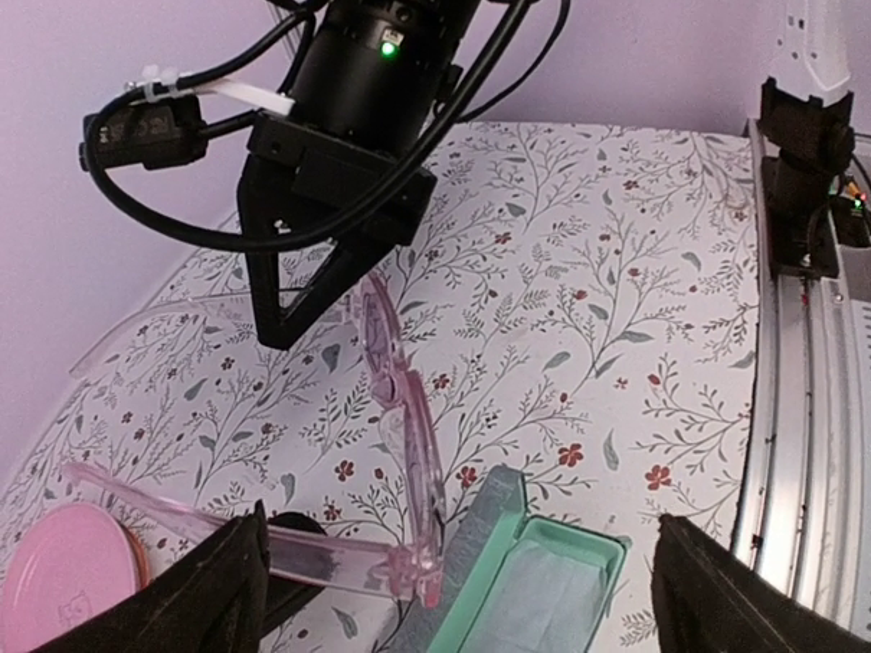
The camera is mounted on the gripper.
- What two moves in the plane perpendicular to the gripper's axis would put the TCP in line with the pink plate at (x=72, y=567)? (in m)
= 0.345 to the left, 0.258 down
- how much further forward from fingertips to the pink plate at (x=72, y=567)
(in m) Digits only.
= 0.106
